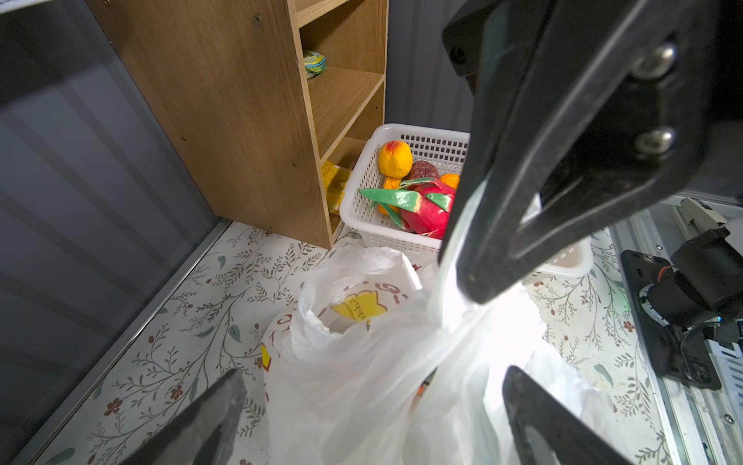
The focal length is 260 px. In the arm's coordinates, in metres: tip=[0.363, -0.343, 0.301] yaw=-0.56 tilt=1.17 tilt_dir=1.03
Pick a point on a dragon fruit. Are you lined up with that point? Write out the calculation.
Dragon fruit: pixel (424, 197)
Spot straight below the gripper: (380, 445)
Offset right in the image ≈ 0.080 m
Offset up in the image ≈ 0.287 m
Image right, in the arm's axes = (cos(yaw), sin(yaw)) = (cos(-0.56), sin(-0.56)) = (0.847, -0.531)
Image up, in the arm's axes = (-sin(yaw), cos(yaw)) = (0.531, 0.847)
Move = offset right * image right + offset up * image up = 0.080 * (0.847, -0.531) + 0.287 * (0.531, 0.847) = (0.220, 0.201) m
Goal = tip + move = (0.363, -0.343) + (0.220, 0.201) = (0.583, -0.142) m
Distance to move = sqrt(0.220^2 + 0.201^2) = 0.298 m
Lined up (within 0.02 m)? 0.298 >= 0.02, so no
